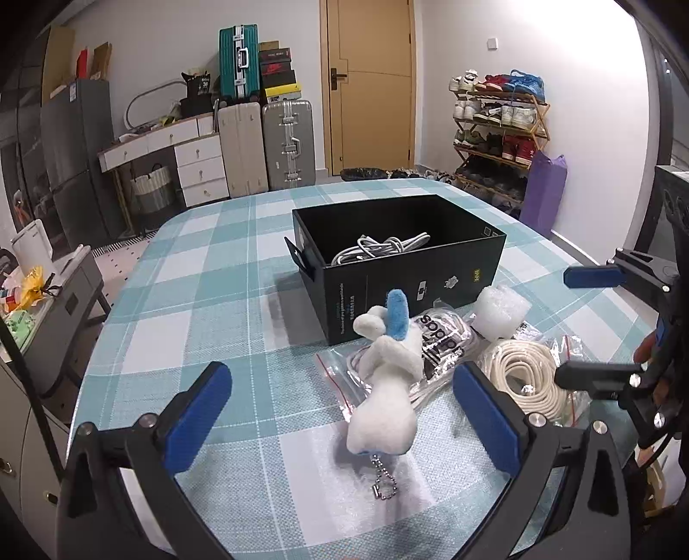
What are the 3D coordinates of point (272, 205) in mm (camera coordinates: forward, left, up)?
(475, 133, 155)

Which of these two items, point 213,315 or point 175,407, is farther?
point 213,315

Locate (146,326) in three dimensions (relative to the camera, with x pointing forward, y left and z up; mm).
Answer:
(218, 205, -41)

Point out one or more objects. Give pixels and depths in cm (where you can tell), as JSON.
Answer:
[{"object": "white plush toy", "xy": [388, 388], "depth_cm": 13.3}, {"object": "small metal chain", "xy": [381, 478]}, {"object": "black box", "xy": [414, 276], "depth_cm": 19.2}, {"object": "checked tabletop", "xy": [181, 302], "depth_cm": 25.0}]

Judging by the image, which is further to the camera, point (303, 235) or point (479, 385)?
point (303, 235)

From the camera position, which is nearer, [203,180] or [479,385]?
[479,385]

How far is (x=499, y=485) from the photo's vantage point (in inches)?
4.18

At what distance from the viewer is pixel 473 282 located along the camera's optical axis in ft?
0.740

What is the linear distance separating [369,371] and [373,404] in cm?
3.2

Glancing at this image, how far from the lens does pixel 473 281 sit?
0.225 meters

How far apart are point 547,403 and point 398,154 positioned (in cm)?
243.0

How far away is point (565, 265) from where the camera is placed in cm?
30.6

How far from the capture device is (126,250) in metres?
1.372

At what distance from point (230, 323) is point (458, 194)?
1.765 ft

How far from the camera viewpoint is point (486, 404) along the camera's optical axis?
0.247ft

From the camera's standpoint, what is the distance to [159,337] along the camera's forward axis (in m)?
0.207

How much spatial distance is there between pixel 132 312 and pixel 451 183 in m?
2.016

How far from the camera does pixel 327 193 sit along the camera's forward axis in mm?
517
